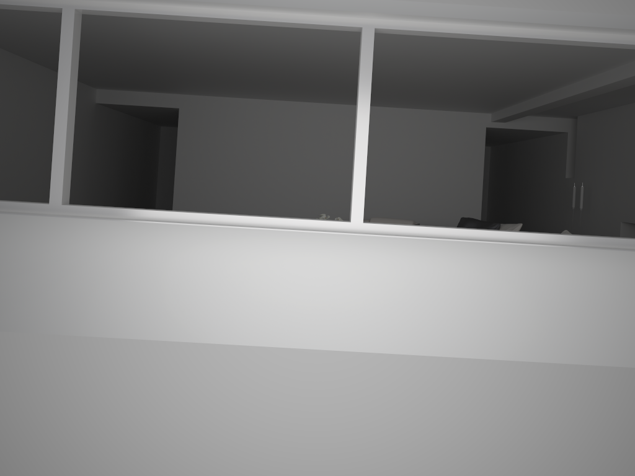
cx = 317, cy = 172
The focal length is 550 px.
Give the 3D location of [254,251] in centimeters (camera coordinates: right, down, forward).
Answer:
(-44, 56, 384)

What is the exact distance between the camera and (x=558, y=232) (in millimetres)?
9423

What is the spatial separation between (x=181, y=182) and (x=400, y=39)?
5.43 meters

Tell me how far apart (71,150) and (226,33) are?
79.4 inches

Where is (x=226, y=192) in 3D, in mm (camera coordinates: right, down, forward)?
(-1541, 336, 9202)

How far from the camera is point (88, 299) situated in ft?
12.6

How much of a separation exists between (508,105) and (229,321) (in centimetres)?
605

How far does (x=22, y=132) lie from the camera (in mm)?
6926

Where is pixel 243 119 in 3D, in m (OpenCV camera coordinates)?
(-1.25, -0.89, 9.23)

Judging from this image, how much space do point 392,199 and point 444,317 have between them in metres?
5.42

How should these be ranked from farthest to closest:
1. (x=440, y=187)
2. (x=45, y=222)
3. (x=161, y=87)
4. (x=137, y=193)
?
(x=137, y=193), (x=440, y=187), (x=161, y=87), (x=45, y=222)

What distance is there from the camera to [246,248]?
3843mm

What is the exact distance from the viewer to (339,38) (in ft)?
16.5

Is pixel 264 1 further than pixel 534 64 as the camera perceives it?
No

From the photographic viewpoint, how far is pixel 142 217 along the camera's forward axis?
3.52 meters

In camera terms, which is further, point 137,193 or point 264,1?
point 137,193

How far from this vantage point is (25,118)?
22.9 ft

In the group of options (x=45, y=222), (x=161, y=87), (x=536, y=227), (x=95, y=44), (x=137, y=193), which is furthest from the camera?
(x=137, y=193)

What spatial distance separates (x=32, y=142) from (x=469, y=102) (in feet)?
20.3

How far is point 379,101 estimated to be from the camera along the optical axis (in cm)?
872

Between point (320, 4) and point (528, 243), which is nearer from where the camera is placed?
point (528, 243)

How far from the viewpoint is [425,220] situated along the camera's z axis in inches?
364

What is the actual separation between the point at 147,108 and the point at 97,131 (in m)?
0.91
